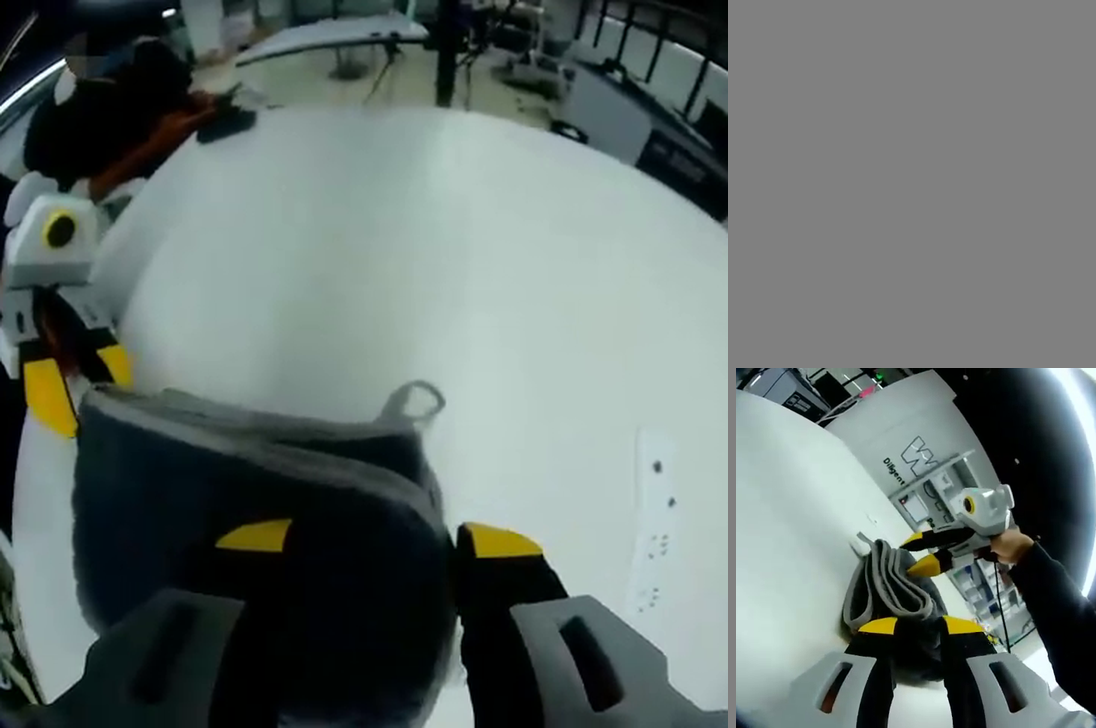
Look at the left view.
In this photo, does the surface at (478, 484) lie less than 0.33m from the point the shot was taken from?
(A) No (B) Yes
B
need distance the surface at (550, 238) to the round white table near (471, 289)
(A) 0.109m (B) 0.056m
A
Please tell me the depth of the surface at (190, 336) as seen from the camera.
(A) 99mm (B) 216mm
B
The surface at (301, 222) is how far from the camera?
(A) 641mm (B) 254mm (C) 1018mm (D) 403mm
B
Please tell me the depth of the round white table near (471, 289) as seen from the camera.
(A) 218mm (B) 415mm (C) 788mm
A
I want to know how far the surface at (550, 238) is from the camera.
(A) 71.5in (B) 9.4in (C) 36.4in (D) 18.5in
B
